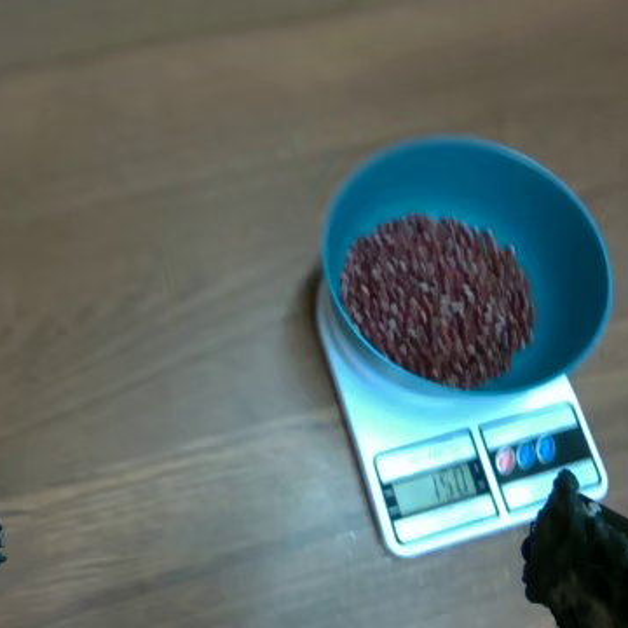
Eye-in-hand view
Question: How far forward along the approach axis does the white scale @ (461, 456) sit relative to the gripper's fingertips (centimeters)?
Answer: about 21.4 centimeters

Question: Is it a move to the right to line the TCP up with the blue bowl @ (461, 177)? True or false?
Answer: true

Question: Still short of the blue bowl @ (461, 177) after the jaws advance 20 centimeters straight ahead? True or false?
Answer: true

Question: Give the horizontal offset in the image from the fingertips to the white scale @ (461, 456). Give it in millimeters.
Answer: right: 118 millimeters

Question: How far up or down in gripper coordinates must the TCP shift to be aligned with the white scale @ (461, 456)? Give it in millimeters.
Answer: down: 166 millimeters

